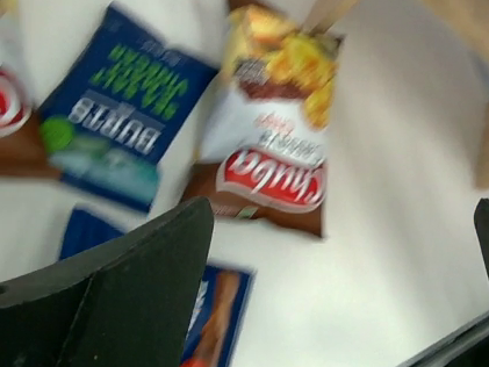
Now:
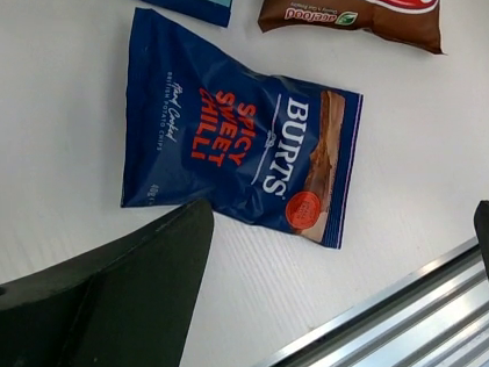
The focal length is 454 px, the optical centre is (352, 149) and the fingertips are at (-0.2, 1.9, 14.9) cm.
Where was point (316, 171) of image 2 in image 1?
[205, 341]
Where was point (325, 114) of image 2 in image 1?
[220, 291]
